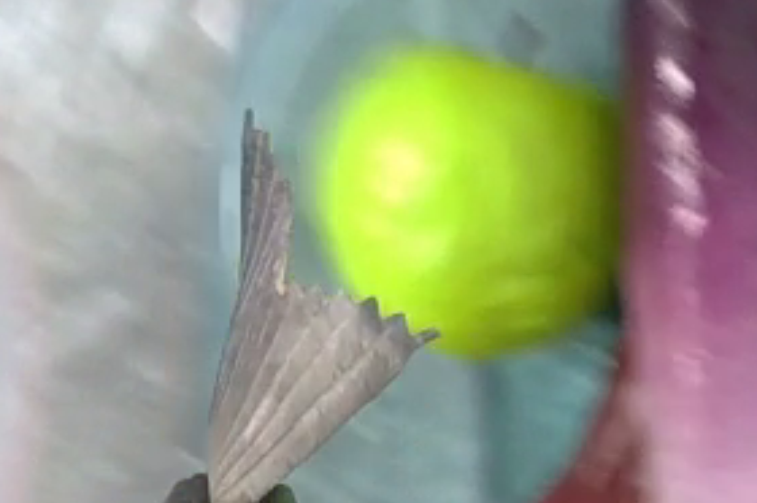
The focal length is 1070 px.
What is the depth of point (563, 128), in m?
0.229
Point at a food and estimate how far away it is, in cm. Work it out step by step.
Pixel: (463, 166)
Opposite edges: (469, 52), (469, 355)
Size in the image = 355 - 52 = 303 px
Real size ≈ 6.9 cm
Depth = focal length × real size / size in the image = 1070 × 6.9 / 303 = 24.4 cm
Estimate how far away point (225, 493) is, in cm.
13.4
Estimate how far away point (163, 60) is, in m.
0.409
